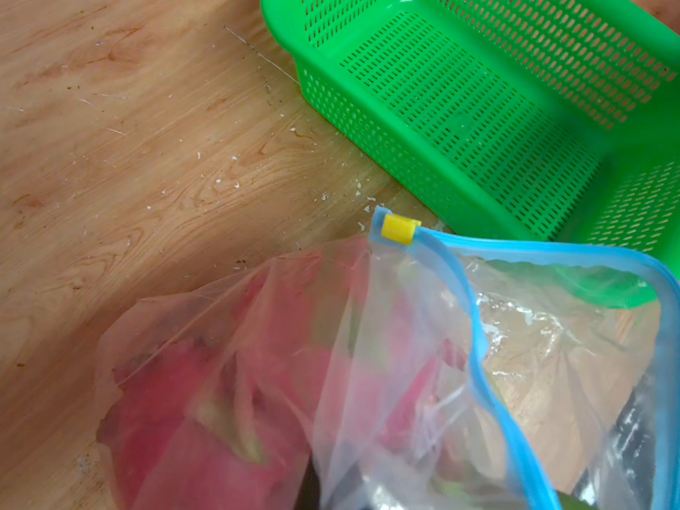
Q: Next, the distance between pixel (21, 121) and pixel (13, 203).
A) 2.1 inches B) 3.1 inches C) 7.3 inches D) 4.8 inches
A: B)
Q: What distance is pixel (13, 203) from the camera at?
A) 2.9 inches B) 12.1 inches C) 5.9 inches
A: B)
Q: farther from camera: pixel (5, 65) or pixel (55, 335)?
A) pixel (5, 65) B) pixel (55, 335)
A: A)
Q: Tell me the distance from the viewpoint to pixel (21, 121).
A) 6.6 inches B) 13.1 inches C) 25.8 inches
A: B)
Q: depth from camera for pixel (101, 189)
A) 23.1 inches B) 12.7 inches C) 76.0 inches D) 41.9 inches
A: B)
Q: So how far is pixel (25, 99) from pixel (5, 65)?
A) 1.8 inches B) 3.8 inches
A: A)
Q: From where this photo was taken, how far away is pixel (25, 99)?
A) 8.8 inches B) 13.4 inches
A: B)
